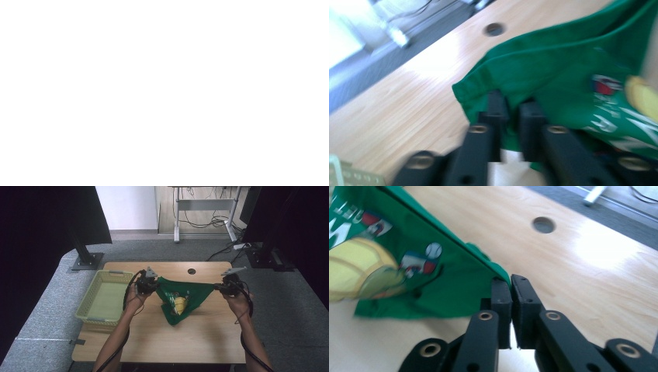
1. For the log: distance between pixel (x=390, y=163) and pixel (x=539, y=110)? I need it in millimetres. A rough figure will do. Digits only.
270
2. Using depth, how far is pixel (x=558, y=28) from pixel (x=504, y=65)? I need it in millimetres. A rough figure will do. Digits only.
54
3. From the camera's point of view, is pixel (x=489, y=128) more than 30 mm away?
yes
